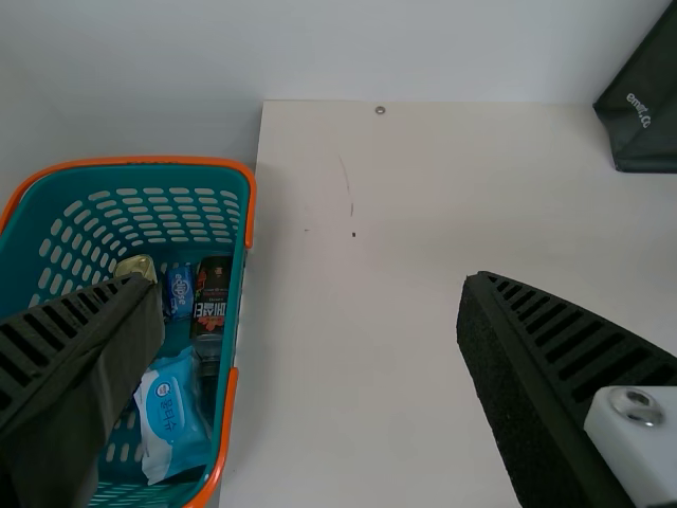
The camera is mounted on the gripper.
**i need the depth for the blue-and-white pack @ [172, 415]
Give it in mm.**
480 mm

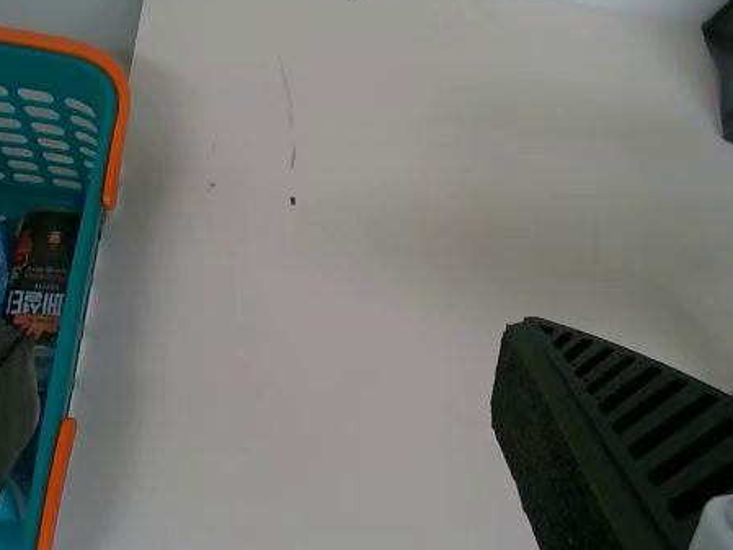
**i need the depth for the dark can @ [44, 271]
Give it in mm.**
465 mm

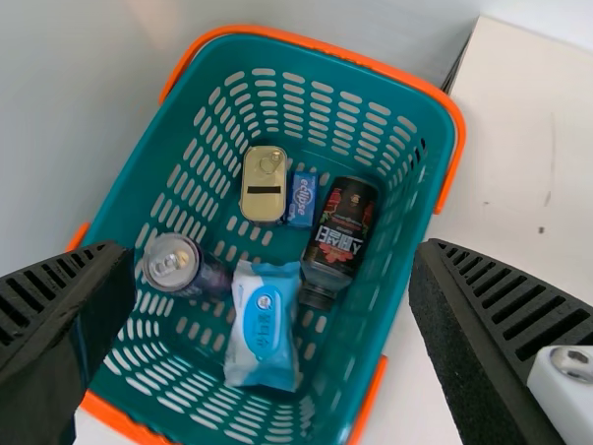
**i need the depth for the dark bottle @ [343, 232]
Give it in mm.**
446 mm

